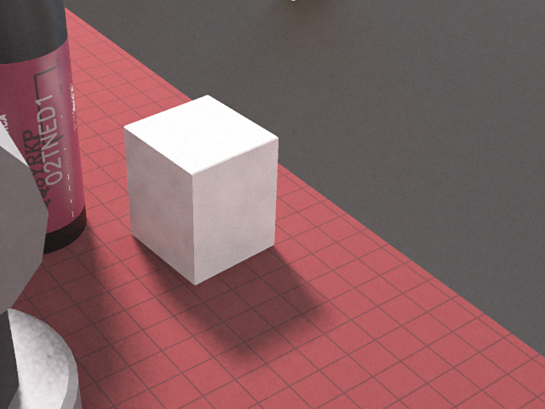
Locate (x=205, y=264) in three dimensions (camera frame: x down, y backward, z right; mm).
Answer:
(35, -532, -39)

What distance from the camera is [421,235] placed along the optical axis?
216.3 centimetres

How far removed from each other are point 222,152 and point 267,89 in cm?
225.8

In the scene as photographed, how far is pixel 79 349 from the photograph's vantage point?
48.9 cm

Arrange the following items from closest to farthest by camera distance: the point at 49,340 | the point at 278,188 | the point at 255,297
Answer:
1. the point at 49,340
2. the point at 255,297
3. the point at 278,188

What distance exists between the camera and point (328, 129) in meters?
2.560

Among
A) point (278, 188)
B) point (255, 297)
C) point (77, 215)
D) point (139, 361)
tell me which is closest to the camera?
point (139, 361)

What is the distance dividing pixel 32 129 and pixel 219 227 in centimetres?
11.7

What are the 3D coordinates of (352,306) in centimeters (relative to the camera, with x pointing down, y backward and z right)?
(5.8, -52.5, 4.6)

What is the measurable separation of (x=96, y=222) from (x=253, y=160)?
0.125m

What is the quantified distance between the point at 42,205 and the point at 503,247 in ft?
6.269

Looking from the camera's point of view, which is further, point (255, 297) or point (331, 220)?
point (331, 220)

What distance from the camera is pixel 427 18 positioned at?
3.216 meters

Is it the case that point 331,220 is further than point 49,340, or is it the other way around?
point 331,220

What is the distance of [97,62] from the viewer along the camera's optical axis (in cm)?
76.8

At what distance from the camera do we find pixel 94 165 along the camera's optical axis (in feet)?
2.092

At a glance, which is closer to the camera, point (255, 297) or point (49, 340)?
point (49, 340)

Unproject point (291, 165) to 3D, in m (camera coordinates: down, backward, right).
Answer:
(-0.101, -2.397, 0.050)

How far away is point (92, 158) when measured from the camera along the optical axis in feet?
2.115

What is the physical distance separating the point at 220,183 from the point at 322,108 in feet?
7.120

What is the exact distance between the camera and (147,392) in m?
0.465

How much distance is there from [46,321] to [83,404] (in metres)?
0.067

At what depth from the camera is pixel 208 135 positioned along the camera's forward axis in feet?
1.717
